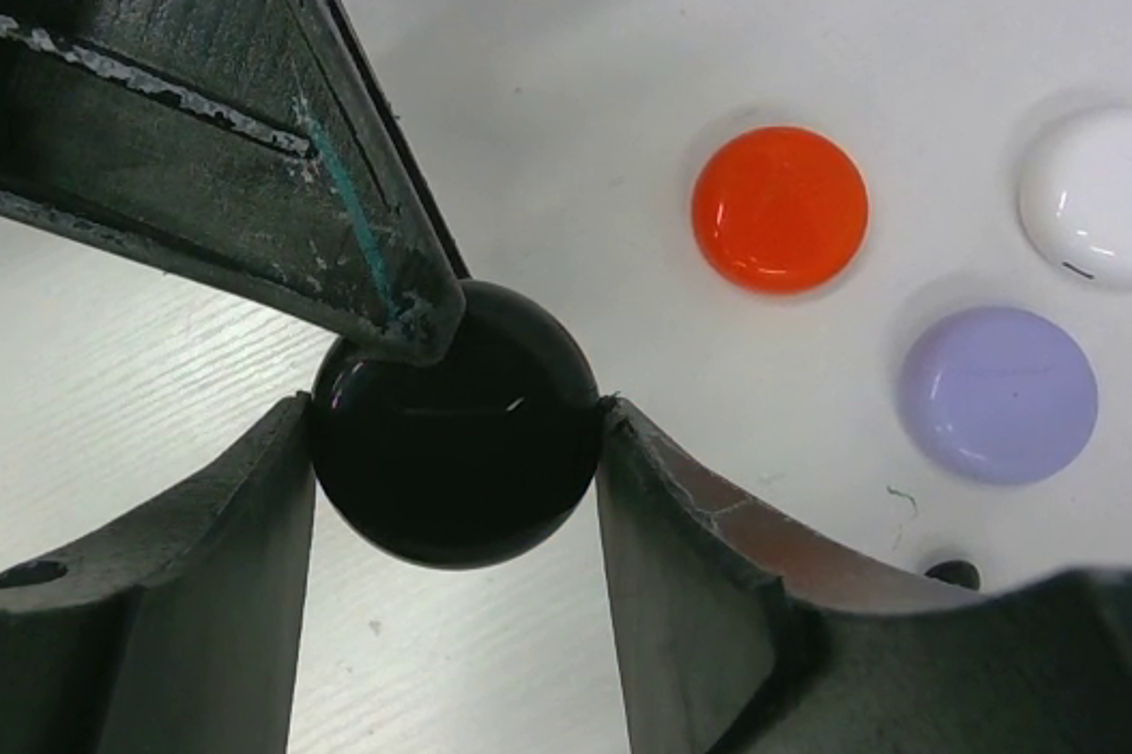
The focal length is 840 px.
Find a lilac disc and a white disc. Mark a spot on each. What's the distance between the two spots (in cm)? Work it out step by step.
Lilac disc: pixel (997, 385), depth ≈ 22.2 cm
White disc: pixel (1087, 185), depth ≈ 22.7 cm
Gap in the image plane ≈ 6.1 cm
Depth gap = 22.7 - 22.2 = 0.5 cm
Straight-line distance = √(gap in the image plane² + depth gap²) = √(6.1² + 0.5²) = 6.1 cm
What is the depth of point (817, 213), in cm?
23.4
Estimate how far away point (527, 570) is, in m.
0.249
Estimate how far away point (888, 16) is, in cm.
25.6
